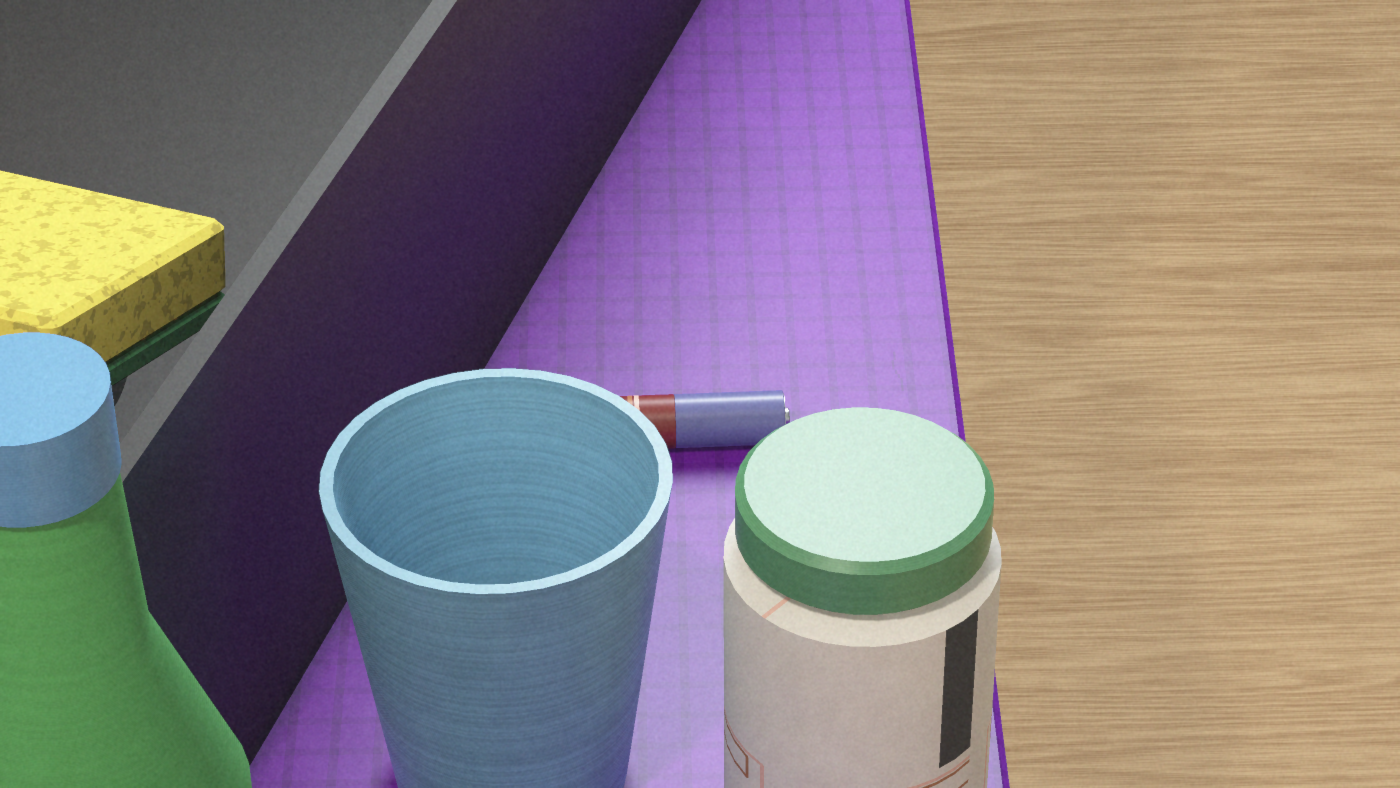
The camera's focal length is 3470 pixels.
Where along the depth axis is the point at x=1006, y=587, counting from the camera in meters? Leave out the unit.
2.146
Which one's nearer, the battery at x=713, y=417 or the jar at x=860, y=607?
jar
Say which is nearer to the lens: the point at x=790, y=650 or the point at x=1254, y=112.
point at x=790, y=650
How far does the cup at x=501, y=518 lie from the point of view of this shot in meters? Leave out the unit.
0.815
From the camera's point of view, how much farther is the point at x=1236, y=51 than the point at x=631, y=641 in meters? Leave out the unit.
1.852
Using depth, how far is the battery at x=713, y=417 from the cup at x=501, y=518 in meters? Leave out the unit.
0.108
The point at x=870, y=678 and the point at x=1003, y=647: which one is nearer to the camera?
point at x=870, y=678
